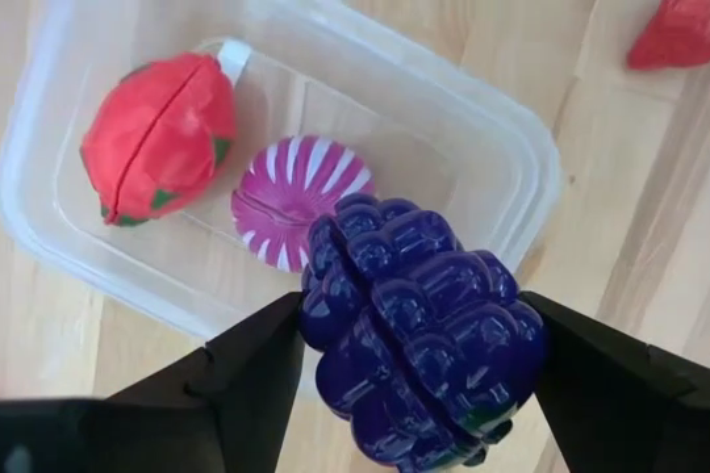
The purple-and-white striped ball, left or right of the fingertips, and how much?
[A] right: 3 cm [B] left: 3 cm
B
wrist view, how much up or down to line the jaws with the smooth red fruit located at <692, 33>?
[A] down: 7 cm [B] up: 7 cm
B
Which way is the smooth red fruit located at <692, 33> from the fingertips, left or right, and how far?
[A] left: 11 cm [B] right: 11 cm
B
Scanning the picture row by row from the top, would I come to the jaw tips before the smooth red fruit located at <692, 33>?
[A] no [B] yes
A
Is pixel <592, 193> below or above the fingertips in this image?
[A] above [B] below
A
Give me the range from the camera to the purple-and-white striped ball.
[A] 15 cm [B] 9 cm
A
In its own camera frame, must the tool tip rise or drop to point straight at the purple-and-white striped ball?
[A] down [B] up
B
